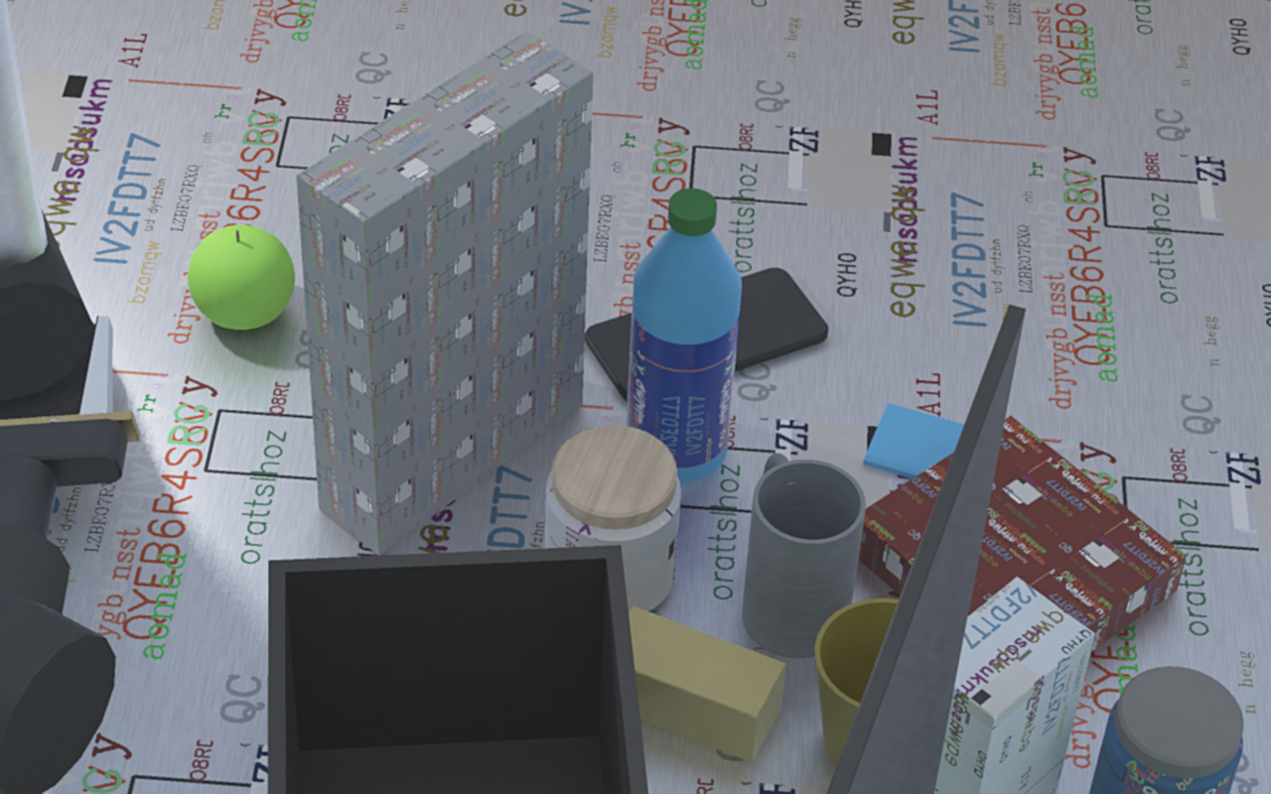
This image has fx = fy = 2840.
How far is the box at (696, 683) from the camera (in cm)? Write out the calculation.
True size ≈ 6.2 cm
Edge pixels: (678, 732), (714, 636)
Size in the image = √((714 − 678)² + (732 − 636)²) = 103 px
Distance from the camera = focal length × true size ÷ size in the image = 2840 × 6.2 ÷ 103 = 171.0 cm
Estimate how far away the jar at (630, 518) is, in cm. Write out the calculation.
True size ≈ 8.2 cm
Edge pixels: (545, 513), (678, 522)
Size in the image = √((678 − 545)² + (522 − 513)²) = 133 px
Distance from the camera = focal length × true size ÷ size in the image = 2840 × 8.2 ÷ 133 = 175.1 cm
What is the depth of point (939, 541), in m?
1.192
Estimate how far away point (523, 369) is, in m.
1.841
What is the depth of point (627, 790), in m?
1.523
